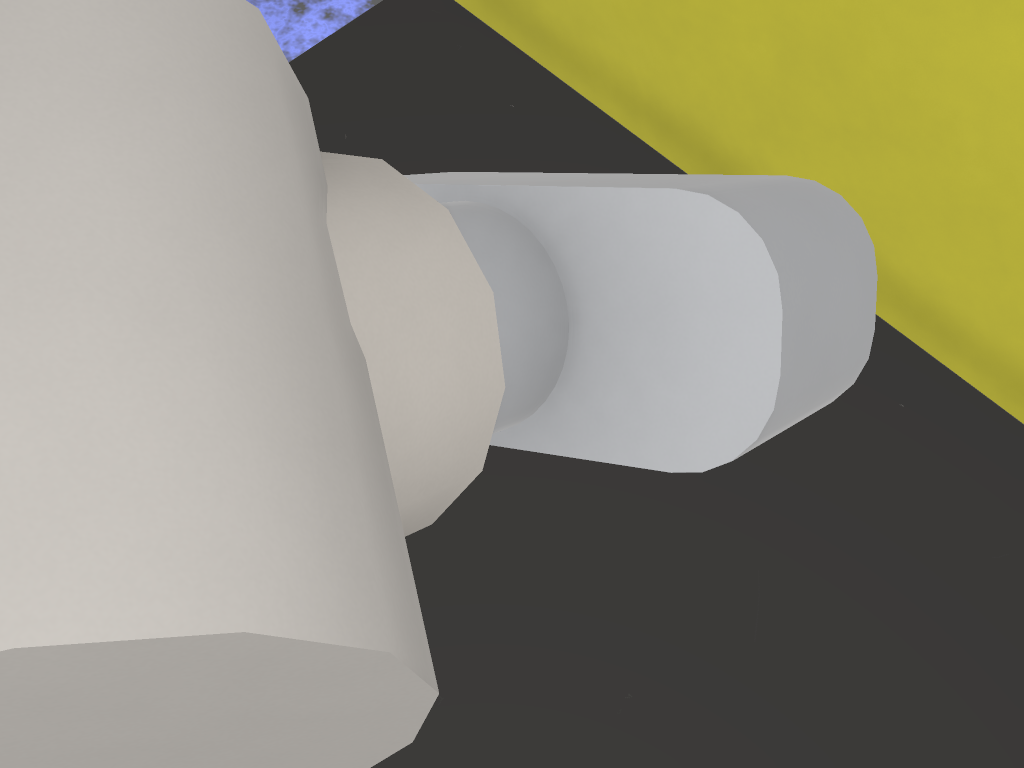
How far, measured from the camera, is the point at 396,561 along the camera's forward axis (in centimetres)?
16.4

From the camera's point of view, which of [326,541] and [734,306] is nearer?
[326,541]

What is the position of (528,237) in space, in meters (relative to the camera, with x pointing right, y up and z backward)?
(0.004, 0.031, -0.261)

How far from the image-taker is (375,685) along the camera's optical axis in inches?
6.06

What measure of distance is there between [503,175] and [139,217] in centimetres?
17.9

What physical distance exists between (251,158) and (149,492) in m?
0.060

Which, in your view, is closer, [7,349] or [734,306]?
[7,349]

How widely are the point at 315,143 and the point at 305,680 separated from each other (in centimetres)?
9.8

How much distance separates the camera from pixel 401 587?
16.2 centimetres

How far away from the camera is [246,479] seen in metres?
0.139

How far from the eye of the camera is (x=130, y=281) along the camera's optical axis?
14.5cm

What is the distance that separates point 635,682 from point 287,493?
60.9 centimetres

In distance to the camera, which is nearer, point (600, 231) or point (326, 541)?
point (326, 541)

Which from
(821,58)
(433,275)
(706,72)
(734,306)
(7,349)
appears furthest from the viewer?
(706,72)

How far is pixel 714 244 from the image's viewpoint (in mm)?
245

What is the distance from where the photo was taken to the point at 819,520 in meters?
0.776

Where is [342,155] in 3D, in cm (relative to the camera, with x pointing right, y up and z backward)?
(-3.2, 4.3, -22.9)

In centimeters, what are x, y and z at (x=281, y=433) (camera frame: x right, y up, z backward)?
(-2.8, -0.6, -14.8)

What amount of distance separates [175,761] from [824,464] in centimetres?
68.1

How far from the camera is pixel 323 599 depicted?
0.140 m

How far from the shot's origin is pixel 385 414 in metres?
0.193

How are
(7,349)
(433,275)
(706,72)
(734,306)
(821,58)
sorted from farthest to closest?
(706,72)
(821,58)
(734,306)
(433,275)
(7,349)

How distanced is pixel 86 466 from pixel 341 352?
1.96 inches
